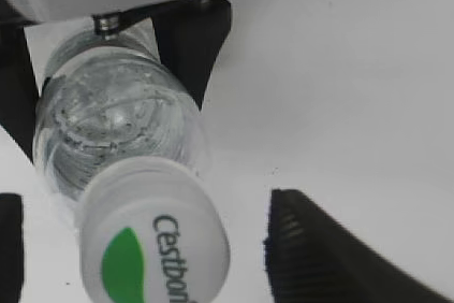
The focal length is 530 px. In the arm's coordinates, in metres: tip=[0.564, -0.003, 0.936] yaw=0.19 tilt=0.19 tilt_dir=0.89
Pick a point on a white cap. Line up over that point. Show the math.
White cap: pixel (148, 222)
Spot straight below the gripper: (150, 232)
Error right in the image ≈ -0.003 m
Error up in the image ≈ 0.012 m
Image right, in the arm's axes = (cos(yaw), sin(yaw)) = (cos(0.19), sin(0.19)) = (0.982, 0.189)
Image up, in the arm's axes = (-sin(yaw), cos(yaw)) = (-0.189, 0.982)
Move = error right · image right + error up · image up = -0.003 · (0.982, 0.189) + 0.012 · (-0.189, 0.982) = (-0.005, 0.011) m
Goal = tip + move = (0.564, -0.003) + (-0.005, 0.011) = (0.559, 0.008) m
Distance to move = √((-0.005)² + 0.011²) = 0.012 m
Lined up before moving (within 0.02 m)? 0.012 < 0.02, so yes
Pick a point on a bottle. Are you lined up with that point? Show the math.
Bottle: pixel (120, 149)
Spot straight below the gripper: (150, 232)
Error right in the image ≈ -0.003 m
Error up in the image ≈ 0.010 m
Image right, in the arm's axes = (cos(yaw), sin(yaw)) = (cos(0.19), sin(0.19)) = (0.982, 0.189)
Image up, in the arm's axes = (-sin(yaw), cos(yaw)) = (-0.189, 0.982)
Move = error right · image right + error up · image up = -0.003 · (0.982, 0.189) + 0.010 · (-0.189, 0.982) = (-0.005, 0.009) m
Goal = tip + move = (0.564, -0.003) + (-0.005, 0.009) = (0.559, 0.006) m
Distance to move = √((-0.005)² + 0.009²) = 0.010 m
Lined up (within 0.02 m)? 0.010 < 0.02, so yes
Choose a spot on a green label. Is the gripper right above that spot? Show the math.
Green label: pixel (125, 259)
Spot straight below the gripper: (150, 232)
Error right in the image ≈ -0.007 m
Error up in the image ≈ 0.003 m
Image right, in the arm's axes = (cos(yaw), sin(yaw)) = (cos(0.19), sin(0.19)) = (0.982, 0.189)
Image up, in the arm's axes = (-sin(yaw), cos(yaw)) = (-0.189, 0.982)
Move = error right · image right + error up · image up = -0.007 · (0.982, 0.189) + 0.003 · (-0.189, 0.982) = (-0.007, 0.002) m
Goal = tip + move = (0.564, -0.003) + (-0.007, 0.002) = (0.557, -0.001) m
Distance to move = √((-0.007)² + 0.002²) = 0.007 m
Lined up (within 0.02 m)? 0.007 < 0.02, so yes
